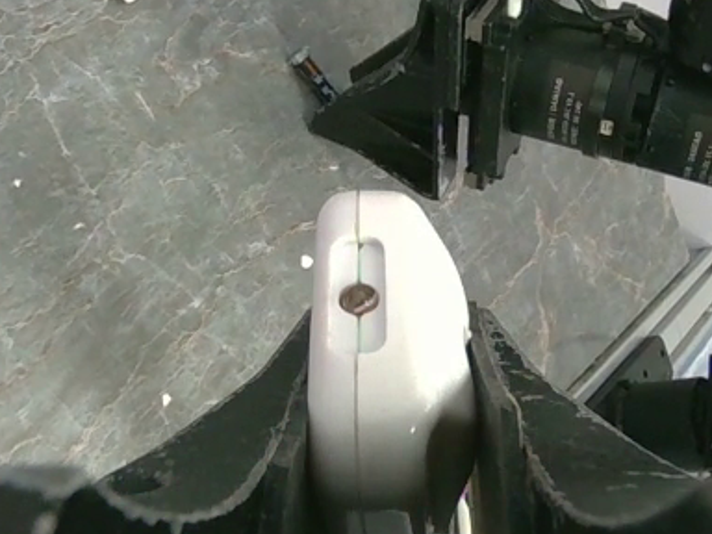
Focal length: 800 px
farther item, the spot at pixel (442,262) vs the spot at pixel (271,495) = The spot at pixel (442,262).
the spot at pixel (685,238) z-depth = 76.2 cm.
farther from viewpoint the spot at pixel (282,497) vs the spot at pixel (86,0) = The spot at pixel (86,0).
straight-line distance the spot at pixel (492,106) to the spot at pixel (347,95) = 7.9 cm.
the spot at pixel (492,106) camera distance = 31.5 cm.
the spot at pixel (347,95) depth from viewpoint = 36.7 cm.
